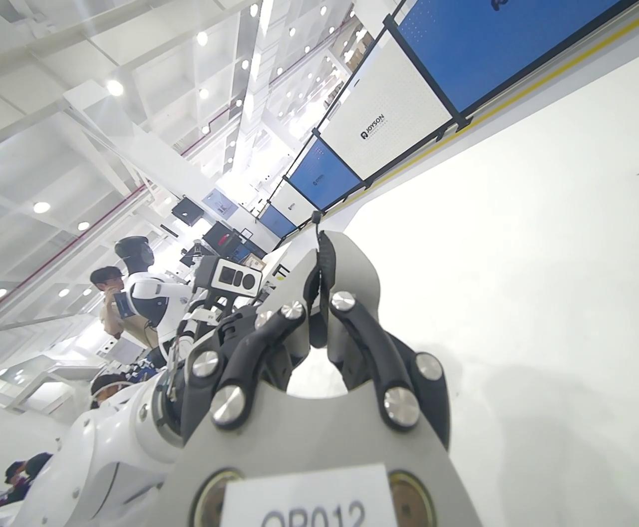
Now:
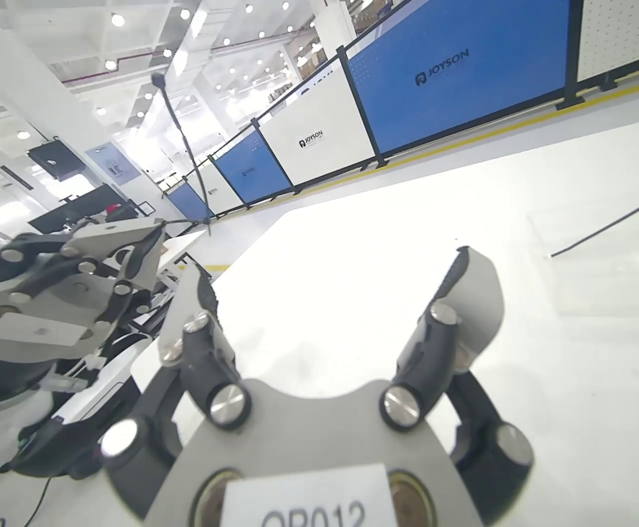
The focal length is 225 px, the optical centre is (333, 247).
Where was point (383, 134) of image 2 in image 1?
[458, 90]
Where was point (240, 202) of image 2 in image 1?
[316, 210]
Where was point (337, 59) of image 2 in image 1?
[386, 31]
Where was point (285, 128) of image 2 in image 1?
[344, 126]
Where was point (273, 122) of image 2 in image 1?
[331, 125]
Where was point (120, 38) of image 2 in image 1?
[207, 106]
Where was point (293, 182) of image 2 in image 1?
[362, 177]
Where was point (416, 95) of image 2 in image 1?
[494, 25]
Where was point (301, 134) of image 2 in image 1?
[361, 126]
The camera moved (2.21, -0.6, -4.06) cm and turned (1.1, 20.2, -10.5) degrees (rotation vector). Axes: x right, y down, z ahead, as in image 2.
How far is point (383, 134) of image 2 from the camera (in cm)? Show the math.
Same point in image 1: (458, 90)
Lens distortion: small
With the camera's turn undone = (458, 90) rotated by (-1.1, -20.2, 10.5) degrees = (389, 131)
Shift in x = 389 − 383 = 6 px, too small to triangulate
Estimated depth ≈ 200.4 cm
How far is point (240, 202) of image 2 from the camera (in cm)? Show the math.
Same point in image 1: (316, 210)
Lens distortion: small
With the camera's turn undone = (316, 210) rotated by (-1.1, -20.2, 10.5) degrees = (239, 201)
Shift in x = 239 − 240 = -1 px, too small to triangulate
Estimated depth ≈ 343.5 cm
